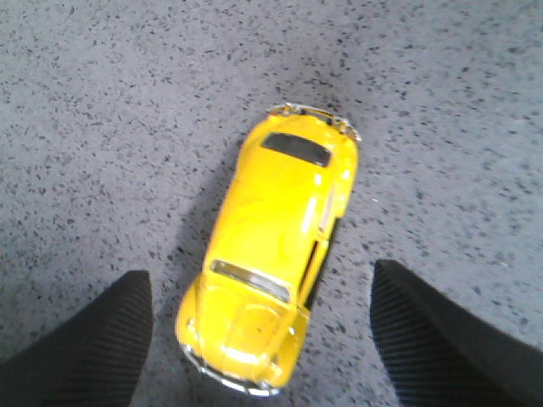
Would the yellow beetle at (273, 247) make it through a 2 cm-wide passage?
No
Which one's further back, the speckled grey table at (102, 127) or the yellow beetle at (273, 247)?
The speckled grey table
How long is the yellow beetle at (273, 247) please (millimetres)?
120 mm
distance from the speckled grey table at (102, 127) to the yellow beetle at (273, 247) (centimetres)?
11.6 cm
